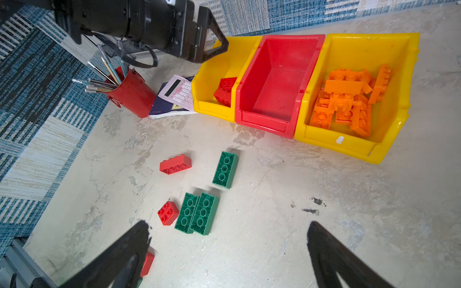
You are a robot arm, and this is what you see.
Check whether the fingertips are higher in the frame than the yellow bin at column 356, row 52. No.
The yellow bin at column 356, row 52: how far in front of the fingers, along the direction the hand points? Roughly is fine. ~0.25 m.
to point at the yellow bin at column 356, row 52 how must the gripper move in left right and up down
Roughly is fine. Right: 0.23 m and up: 0.09 m.
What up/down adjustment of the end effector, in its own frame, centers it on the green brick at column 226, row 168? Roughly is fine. Down: 0.10 m.
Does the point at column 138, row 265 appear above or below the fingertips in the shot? Below.
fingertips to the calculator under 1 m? Yes.
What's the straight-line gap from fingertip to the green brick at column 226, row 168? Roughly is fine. ~0.23 m.
